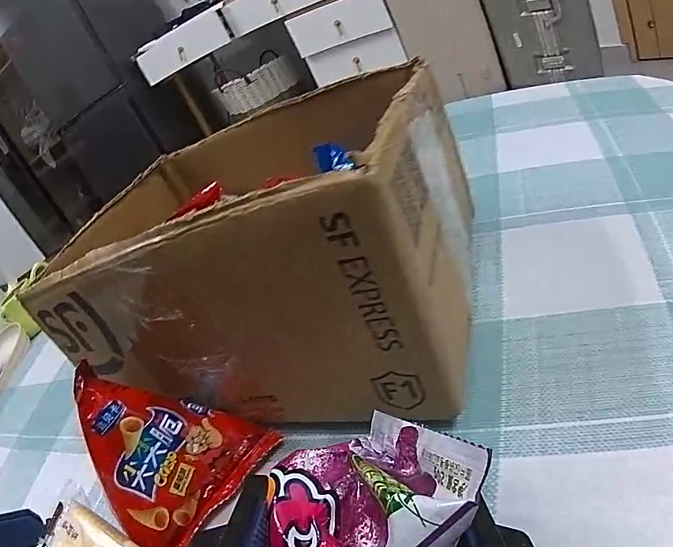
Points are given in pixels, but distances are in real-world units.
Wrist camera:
The segment joining the spot at pixel (19, 198) and the spot at pixel (100, 29) has a length of 4.5 ft.
From where the picture was taken, the spot at pixel (359, 47) is about 5.6 ft away.
The range from the camera to the spot at pixel (47, 192) is 8.2 ft.
Depth-wise, the spot at pixel (19, 198) exceeds the spot at pixel (407, 73) by 7.6 ft.
The actual distance between the spot at pixel (346, 122) and the spot at pixel (47, 192) is close to 9.4 ft.
Along the camera's viewing axis, the spot at pixel (346, 122) is 0.9 ft out.
The spot at pixel (407, 73) lies at a distance from the spot at pixel (33, 480) of about 1.2 ft.
Of the spot at pixel (100, 29) and the spot at pixel (33, 480), the more distant from the viewpoint is the spot at pixel (100, 29).
